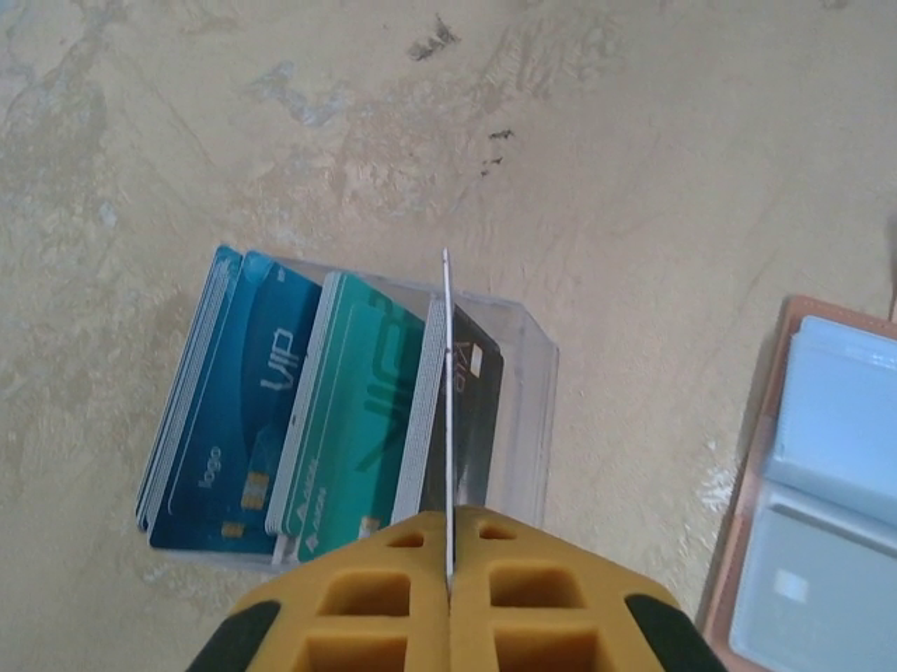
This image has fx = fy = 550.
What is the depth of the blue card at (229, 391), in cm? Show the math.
True span ≈ 9.6 cm
Edges: (200, 554), (255, 252)
Span in pixels = √((255 - 200)² + (554 - 252)²) = 307 px
Distance from the camera = focal length · true span / span in pixels = 550 · 9.6 / 307 = 17.2 cm
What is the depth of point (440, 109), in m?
0.29
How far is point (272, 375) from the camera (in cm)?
18.4
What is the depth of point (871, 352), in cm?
22.1
